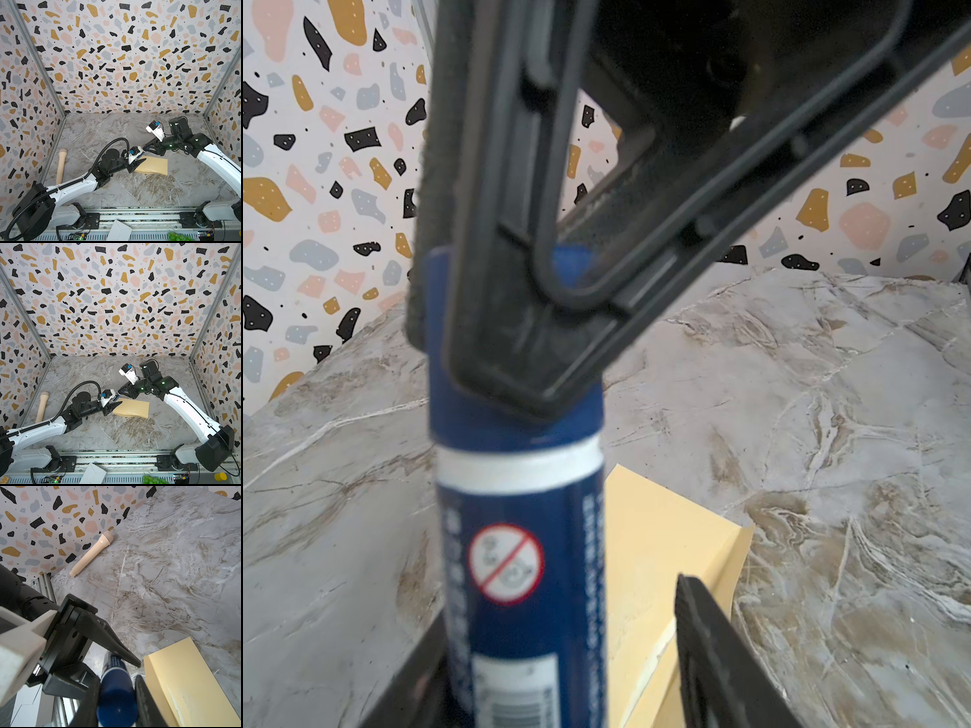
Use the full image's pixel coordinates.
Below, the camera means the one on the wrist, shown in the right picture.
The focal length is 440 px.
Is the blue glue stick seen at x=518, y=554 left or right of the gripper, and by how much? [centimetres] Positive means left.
+0.8
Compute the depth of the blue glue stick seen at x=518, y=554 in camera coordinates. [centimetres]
5.6
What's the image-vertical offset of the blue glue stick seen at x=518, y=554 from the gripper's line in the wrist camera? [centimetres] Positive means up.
+4.2
